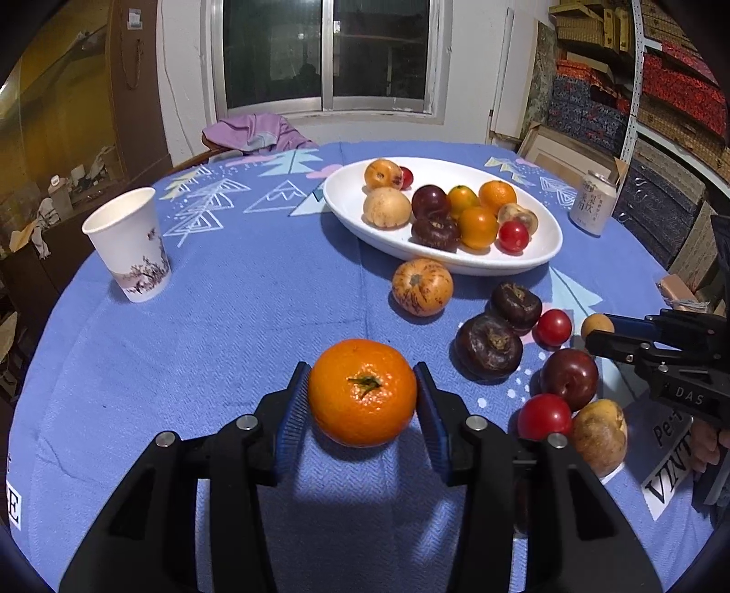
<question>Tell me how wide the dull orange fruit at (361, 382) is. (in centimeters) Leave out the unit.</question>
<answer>4.2</answer>
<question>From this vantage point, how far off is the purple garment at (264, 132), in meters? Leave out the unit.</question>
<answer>0.852</answer>
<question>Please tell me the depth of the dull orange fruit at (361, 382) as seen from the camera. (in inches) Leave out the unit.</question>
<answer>3.9</answer>
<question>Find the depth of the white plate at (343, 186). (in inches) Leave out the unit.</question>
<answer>11.6</answer>
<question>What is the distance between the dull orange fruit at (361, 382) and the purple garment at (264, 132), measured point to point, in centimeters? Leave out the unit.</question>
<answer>105.0</answer>
